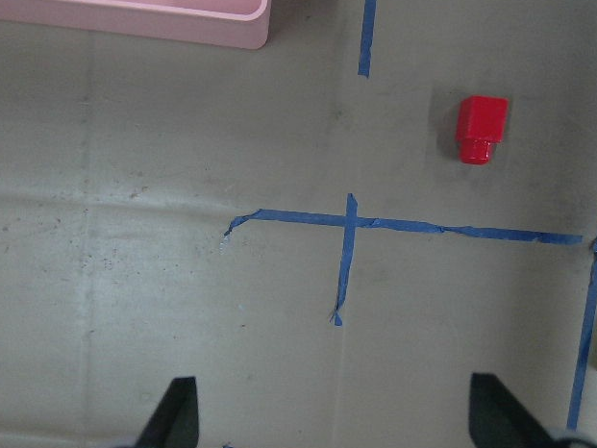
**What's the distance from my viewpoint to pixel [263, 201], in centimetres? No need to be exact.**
42 centimetres

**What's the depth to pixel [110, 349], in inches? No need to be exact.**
17 inches

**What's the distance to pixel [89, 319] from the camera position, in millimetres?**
436 millimetres

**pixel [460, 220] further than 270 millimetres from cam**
yes

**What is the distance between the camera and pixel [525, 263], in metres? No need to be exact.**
0.43 metres

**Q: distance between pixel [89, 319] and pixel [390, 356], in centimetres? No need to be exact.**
30 centimetres

